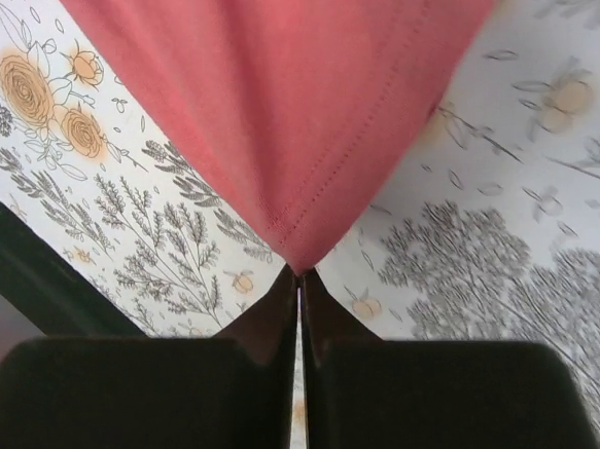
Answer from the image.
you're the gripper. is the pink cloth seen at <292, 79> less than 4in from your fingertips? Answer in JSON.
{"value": true}
